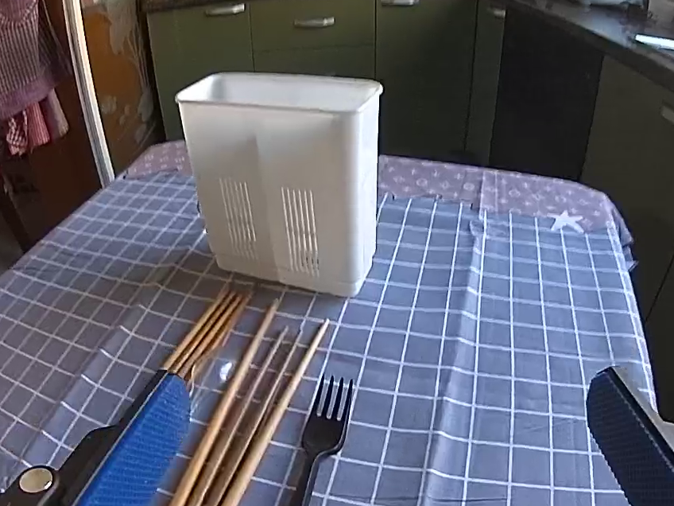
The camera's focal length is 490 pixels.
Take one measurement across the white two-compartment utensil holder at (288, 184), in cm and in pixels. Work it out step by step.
Actual size ≈ 16.5 cm
Opposite edges: (272, 282), (280, 74)
Size in pixels = sqrt((280 - 272)^2 + (282 - 74)^2) = 208 px
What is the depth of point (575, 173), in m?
1.209
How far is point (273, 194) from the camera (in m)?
0.341
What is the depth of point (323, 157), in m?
0.310
